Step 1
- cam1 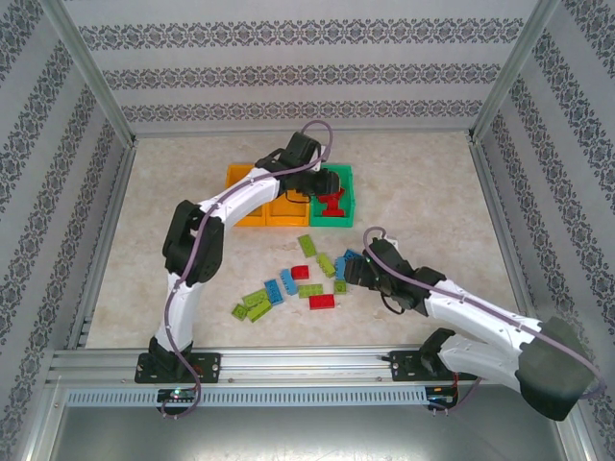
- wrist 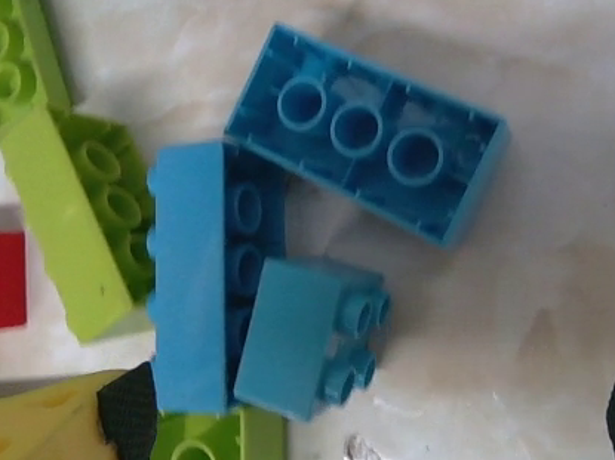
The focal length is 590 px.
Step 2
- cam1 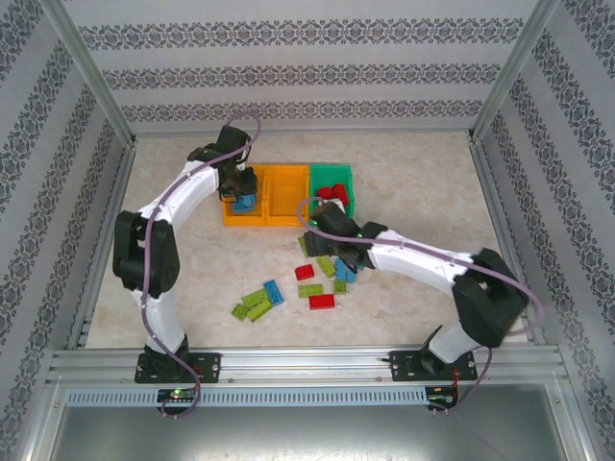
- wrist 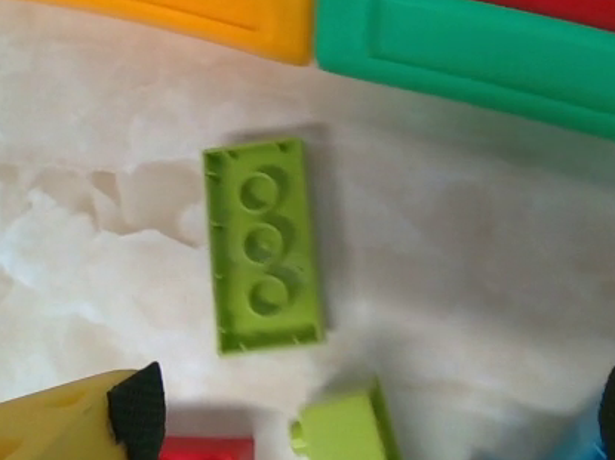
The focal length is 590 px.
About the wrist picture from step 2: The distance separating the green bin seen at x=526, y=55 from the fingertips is 9.7 centimetres.
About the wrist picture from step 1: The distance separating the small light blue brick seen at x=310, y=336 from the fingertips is 3.6 centimetres.
